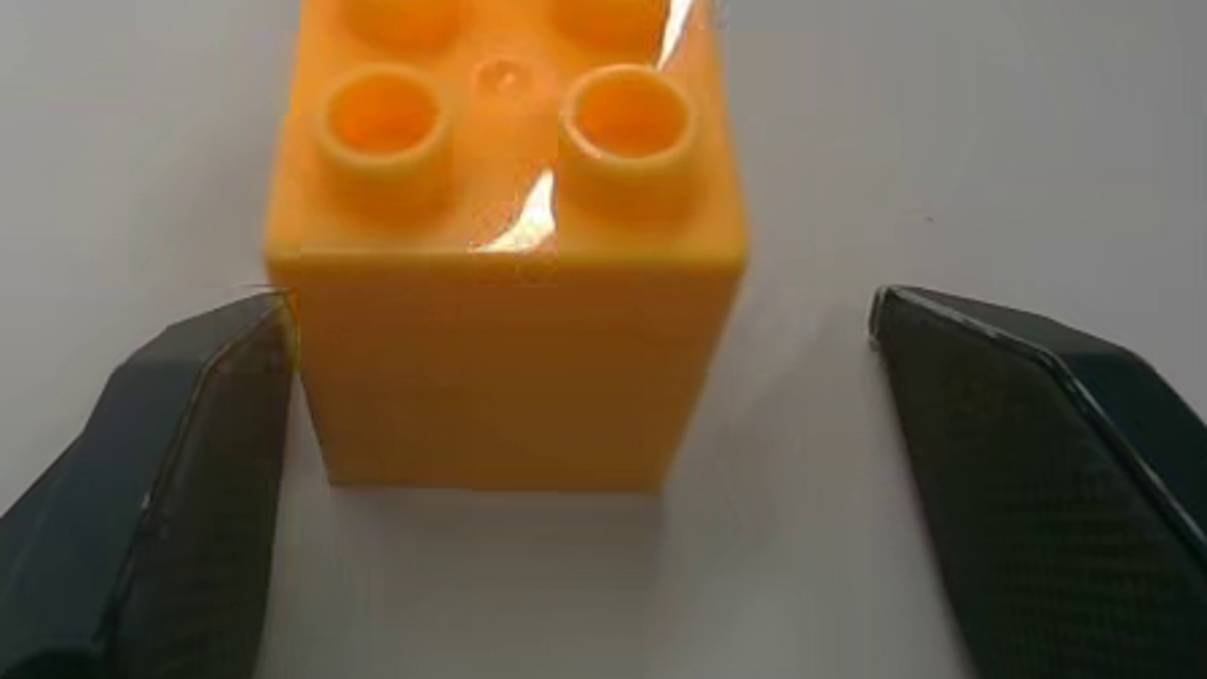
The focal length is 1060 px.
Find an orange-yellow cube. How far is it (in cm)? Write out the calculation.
Position in the image: (505, 237)
Opposite edges: (272, 202), (741, 202)
Size in pixels = 741 − 272 = 469 px
True size ≈ 3.3 cm
Distance = focal length × true size / size in pixels = 1060 × 3.3 / 469 = 7.5 cm
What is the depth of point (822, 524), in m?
0.094
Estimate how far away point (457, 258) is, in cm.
7.3
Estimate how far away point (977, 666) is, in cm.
8.4
